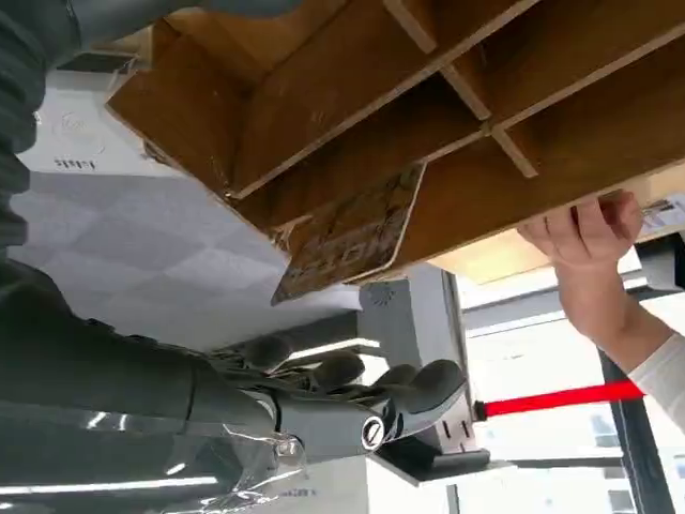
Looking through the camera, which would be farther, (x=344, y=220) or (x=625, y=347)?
(x=625, y=347)

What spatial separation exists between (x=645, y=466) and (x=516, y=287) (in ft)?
4.42

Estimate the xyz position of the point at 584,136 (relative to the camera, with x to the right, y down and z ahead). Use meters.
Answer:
(0.076, -0.038, 0.146)

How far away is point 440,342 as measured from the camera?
1432 mm

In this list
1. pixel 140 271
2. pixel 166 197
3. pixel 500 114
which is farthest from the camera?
pixel 140 271

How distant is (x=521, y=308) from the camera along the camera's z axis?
11.394ft

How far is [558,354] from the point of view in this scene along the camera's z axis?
370.6 centimetres

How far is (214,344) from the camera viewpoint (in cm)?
425.7

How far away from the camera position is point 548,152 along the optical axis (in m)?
0.15

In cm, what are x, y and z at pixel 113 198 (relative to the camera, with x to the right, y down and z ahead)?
(-92.0, -23.5, 185.2)

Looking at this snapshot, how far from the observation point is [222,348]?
4.39 metres

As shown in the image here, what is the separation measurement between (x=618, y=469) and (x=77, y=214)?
11.850 feet

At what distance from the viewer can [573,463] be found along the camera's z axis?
3.31 metres

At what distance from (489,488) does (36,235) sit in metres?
3.59

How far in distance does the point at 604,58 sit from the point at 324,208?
103 millimetres

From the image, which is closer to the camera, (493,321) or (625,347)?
(625,347)

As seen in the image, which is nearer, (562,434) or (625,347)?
(625,347)

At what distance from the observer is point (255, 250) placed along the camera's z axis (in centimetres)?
238.2

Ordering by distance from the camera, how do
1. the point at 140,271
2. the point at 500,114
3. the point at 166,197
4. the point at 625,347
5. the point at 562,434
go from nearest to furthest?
the point at 500,114 < the point at 625,347 < the point at 166,197 < the point at 140,271 < the point at 562,434

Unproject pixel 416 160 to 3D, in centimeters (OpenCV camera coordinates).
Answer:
(2.5, -3.2, 15.5)

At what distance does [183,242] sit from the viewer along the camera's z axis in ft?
7.41

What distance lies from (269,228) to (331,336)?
353.9cm

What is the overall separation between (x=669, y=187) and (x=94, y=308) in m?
3.36
